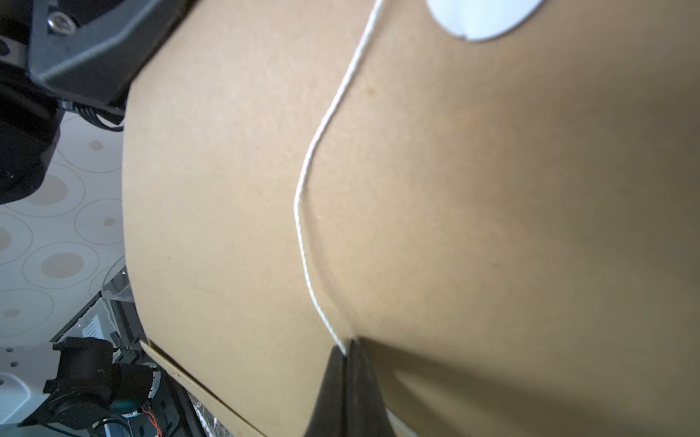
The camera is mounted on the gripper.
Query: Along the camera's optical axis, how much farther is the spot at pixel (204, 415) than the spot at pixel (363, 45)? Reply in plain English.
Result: About 0.313 m further away.
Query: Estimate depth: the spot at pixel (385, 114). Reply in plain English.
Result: Roughly 0.060 m from the viewpoint.
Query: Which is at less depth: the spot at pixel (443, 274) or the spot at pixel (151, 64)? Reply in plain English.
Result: I'd say the spot at pixel (443, 274).
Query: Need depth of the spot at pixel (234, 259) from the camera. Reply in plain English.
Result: It's roughly 0.101 m from the lens.
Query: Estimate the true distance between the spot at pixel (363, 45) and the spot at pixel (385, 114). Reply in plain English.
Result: It's about 0.015 m.
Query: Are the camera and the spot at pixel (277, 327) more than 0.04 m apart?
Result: Yes.
